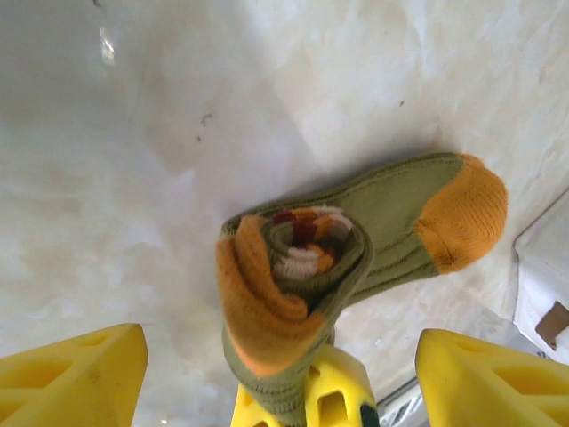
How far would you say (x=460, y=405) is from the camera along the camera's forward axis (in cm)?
7.3

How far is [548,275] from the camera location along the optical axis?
314mm

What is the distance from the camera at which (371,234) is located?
0.506ft

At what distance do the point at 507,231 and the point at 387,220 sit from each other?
0.641ft

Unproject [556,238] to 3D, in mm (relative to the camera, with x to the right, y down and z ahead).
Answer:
(242, 19, 300)

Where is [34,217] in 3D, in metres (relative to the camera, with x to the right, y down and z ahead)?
(-0.062, 0.000, 0.087)

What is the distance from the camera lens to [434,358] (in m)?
0.084

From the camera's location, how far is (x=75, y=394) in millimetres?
63

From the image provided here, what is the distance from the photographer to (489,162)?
0.201 meters

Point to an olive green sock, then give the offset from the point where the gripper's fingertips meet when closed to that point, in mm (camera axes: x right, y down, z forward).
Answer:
(356, 240), offset (25, -26, 22)

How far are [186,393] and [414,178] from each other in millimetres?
145

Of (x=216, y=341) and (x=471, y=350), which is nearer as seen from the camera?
(x=471, y=350)

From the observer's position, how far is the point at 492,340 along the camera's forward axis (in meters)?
0.530

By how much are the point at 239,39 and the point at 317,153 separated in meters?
0.049

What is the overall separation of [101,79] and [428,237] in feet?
0.479

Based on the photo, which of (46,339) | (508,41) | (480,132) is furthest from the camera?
(480,132)

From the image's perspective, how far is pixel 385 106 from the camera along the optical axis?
0.431 feet

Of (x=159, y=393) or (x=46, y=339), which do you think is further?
(x=159, y=393)
